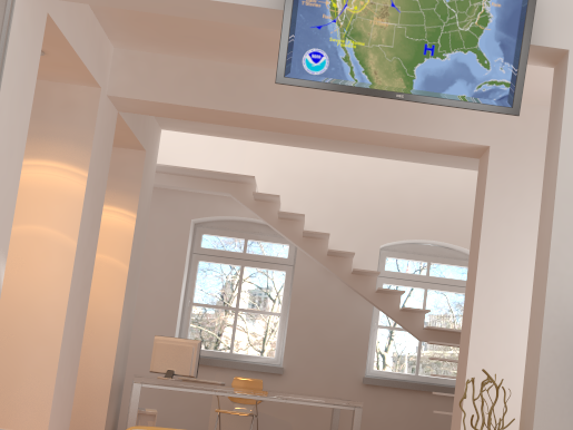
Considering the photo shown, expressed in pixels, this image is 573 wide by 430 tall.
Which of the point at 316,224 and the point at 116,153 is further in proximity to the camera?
the point at 316,224

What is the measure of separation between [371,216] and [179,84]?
438cm

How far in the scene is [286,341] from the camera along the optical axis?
1176 centimetres

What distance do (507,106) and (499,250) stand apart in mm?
2610

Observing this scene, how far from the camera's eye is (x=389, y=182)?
474 inches

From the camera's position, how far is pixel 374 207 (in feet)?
39.3

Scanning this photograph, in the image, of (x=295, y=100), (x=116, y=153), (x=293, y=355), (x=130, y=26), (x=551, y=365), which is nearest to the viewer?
(x=551, y=365)

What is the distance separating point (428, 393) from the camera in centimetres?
1163

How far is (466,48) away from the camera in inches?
217

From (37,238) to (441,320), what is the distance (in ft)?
24.4

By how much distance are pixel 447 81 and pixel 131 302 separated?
5721 mm

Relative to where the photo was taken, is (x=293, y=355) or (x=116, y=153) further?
(x=293, y=355)

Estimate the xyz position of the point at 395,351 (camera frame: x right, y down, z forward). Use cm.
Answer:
(154, 192, 1379)

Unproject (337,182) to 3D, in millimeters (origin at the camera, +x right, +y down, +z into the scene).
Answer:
(629, -399, 12055)

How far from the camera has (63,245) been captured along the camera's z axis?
25.6ft

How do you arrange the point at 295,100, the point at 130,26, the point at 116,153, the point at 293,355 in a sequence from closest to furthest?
the point at 130,26 < the point at 295,100 < the point at 116,153 < the point at 293,355

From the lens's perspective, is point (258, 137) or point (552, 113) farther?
point (258, 137)

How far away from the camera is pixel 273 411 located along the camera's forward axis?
11629 millimetres

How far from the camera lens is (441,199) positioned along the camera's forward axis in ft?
39.4

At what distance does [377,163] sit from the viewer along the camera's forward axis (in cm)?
1208

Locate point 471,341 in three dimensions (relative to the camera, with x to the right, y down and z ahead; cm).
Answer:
(148, 102, 781)

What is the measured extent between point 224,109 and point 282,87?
51cm

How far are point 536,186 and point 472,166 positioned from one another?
2.64m
